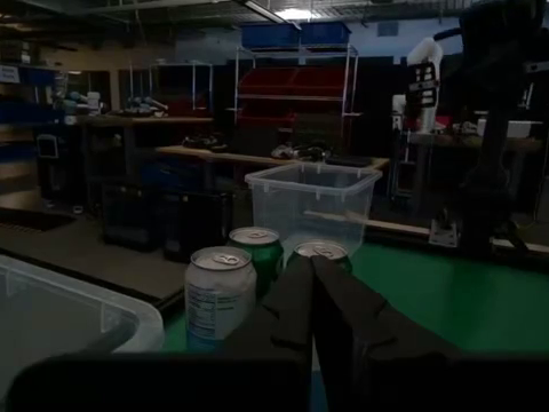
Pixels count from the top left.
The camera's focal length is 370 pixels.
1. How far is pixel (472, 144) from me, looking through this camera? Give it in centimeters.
242.3 cm
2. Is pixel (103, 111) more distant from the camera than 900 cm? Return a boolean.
False
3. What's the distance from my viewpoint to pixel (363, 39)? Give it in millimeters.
4394 mm
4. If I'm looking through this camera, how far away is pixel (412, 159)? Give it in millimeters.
3177 mm
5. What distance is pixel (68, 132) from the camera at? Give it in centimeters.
360.0 cm
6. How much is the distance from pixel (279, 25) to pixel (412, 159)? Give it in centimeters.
248.9 cm
